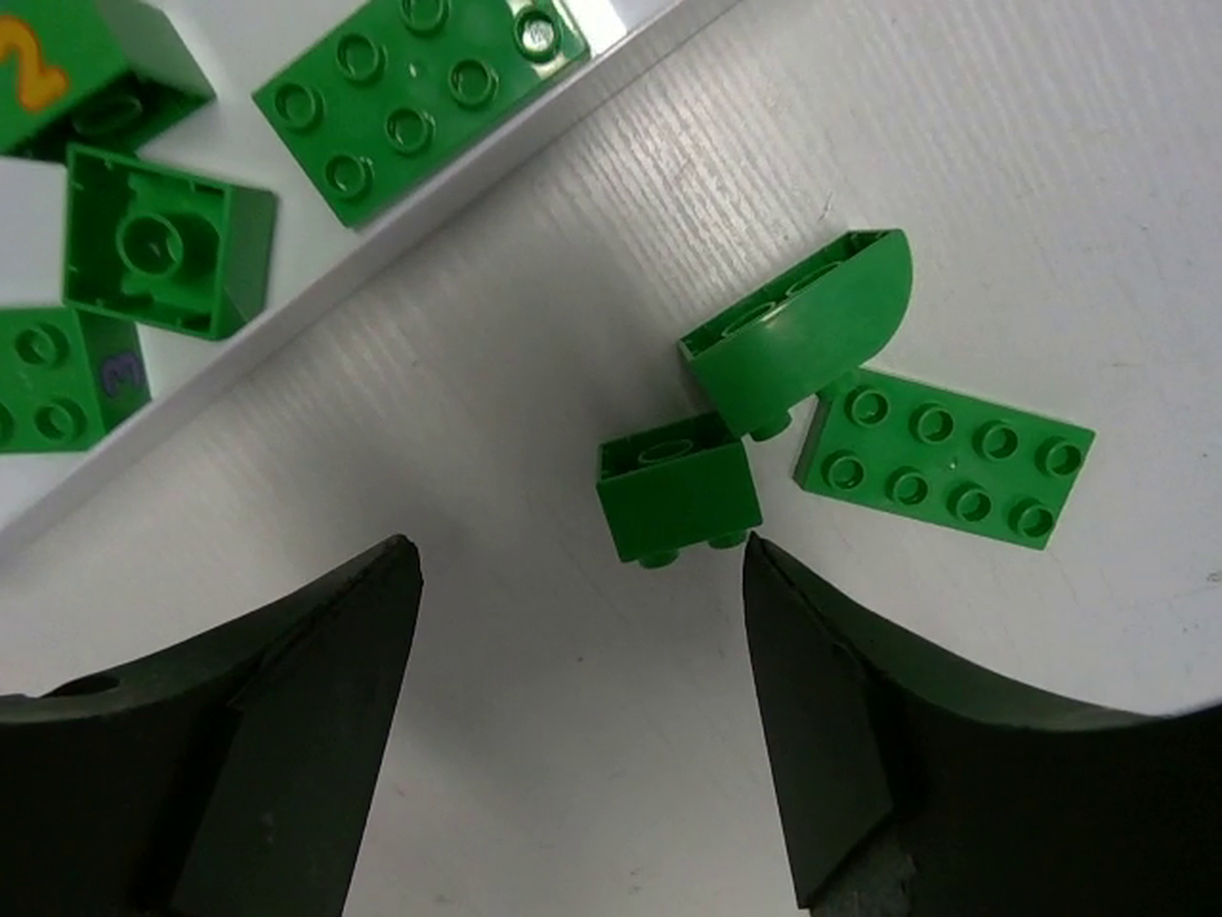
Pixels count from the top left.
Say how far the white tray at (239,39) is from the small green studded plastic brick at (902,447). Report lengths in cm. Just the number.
17.1
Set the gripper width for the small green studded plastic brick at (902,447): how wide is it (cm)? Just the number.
3.0
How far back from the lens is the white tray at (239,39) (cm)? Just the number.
15.6
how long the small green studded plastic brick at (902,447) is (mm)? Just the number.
64
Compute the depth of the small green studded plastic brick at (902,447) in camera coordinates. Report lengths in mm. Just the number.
175
